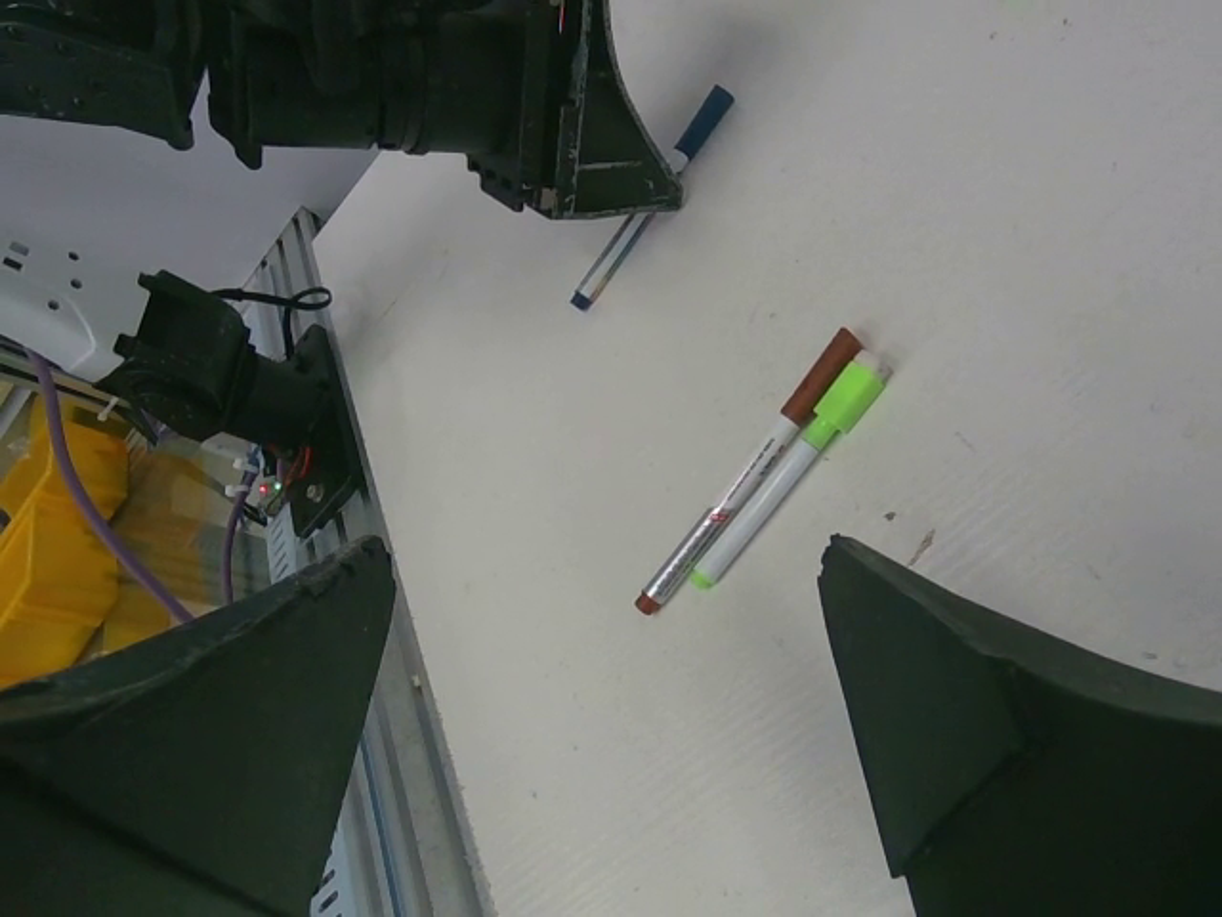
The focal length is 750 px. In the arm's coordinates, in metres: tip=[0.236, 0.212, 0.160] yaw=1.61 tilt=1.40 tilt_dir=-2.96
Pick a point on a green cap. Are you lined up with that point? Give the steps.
Green cap: pixel (854, 402)
Going straight down, the gripper lands at: (872, 668)
Error right in the image ≈ 0.013 m (measured in the arm's xy plane; from this camera angle, the point appears left of the landing spot)
Error up in the image ≈ 0.095 m
Image right, in the arm's axes = (cos(yaw), sin(yaw)) = (cos(1.61), sin(1.61)) = (-0.039, 0.999)
Image up, in the arm's axes = (-sin(yaw), cos(yaw)) = (-0.999, -0.039)
Move = error right × image right + error up × image up = 0.013 × (-0.039, 0.999) + 0.095 × (-0.999, -0.039) = (-0.095, 0.009) m
Target = tip + move = (0.236, 0.212) + (-0.095, 0.009) = (0.141, 0.221) m
Length of the move = √((-0.095)² + 0.009²) = 0.095 m
Lined up (within 0.02 m)? 0.095 ≥ 0.02, so no
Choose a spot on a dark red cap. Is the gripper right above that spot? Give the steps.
Dark red cap: pixel (825, 373)
Going straight down, the gripper lands at: (872, 668)
Error right in the image ≈ 0.003 m
Error up in the image ≈ 0.111 m
Image right, in the arm's axes = (cos(yaw), sin(yaw)) = (cos(1.61), sin(1.61)) = (-0.039, 0.999)
Image up, in the arm's axes = (-sin(yaw), cos(yaw)) = (-0.999, -0.039)
Move = error right × image right + error up × image up = 0.003 × (-0.039, 0.999) + 0.111 × (-0.999, -0.039) = (-0.111, -0.001) m
Target = tip + move = (0.236, 0.212) + (-0.111, -0.001) = (0.125, 0.211) m
Length of the move = √((-0.111)² + (-0.001)²) = 0.111 m
Lined up (within 0.02 m)? 0.111 ≥ 0.02, so no
